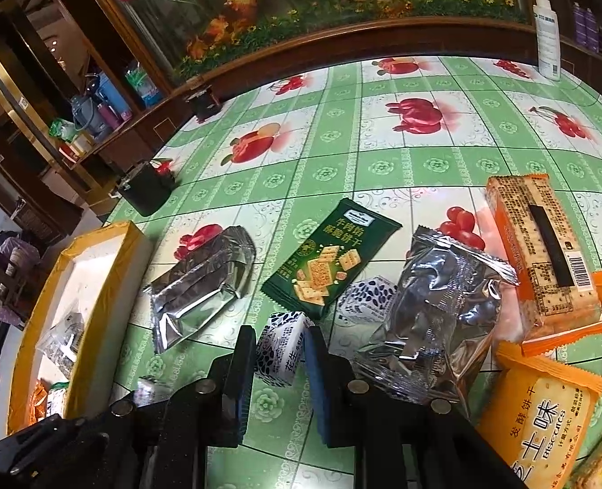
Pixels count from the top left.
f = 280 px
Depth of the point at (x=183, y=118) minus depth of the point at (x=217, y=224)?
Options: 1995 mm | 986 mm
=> 986 mm
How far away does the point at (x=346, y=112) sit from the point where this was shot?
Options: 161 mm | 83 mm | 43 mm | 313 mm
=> 313 mm
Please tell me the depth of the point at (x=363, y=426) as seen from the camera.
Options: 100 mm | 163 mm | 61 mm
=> 61 mm
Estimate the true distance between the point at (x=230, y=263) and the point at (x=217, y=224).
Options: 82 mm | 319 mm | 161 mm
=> 82 mm
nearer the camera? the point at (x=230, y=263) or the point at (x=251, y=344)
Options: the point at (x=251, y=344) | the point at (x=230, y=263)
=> the point at (x=251, y=344)
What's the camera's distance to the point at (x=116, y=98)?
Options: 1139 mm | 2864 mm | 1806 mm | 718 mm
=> 1139 mm
